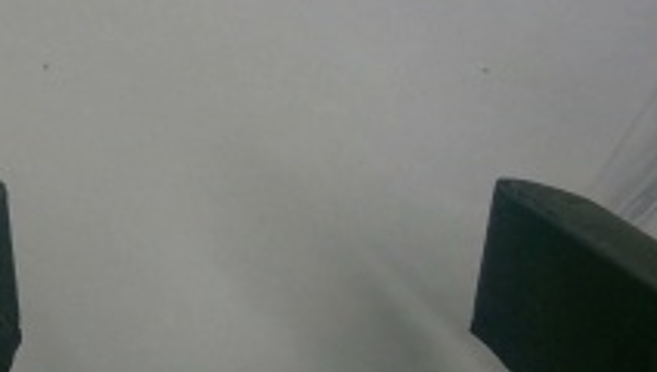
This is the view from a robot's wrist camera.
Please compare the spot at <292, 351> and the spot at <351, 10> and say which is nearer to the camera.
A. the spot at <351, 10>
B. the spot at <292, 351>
B
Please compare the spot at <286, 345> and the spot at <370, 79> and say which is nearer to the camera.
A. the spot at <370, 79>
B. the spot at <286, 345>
B
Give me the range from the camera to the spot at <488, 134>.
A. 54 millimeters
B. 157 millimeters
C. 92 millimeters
B
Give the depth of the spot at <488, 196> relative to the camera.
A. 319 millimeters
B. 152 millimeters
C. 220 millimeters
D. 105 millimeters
B
